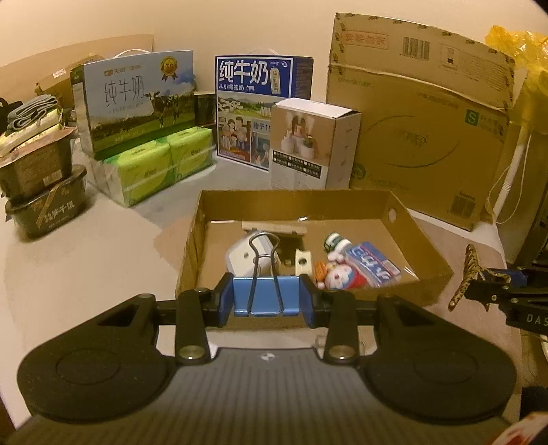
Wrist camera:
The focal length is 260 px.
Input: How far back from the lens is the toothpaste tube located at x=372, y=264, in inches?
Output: I'd estimate 12.5 inches.
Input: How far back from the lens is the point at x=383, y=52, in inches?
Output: I'd estimate 15.2 inches.
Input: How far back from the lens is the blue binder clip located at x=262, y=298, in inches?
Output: I'd estimate 5.3 inches.
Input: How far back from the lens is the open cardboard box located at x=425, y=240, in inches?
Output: I'd estimate 12.8 inches.
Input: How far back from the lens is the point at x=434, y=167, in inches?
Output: I'd estimate 17.1 inches.
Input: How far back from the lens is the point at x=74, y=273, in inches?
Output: I'd estimate 12.0 inches.
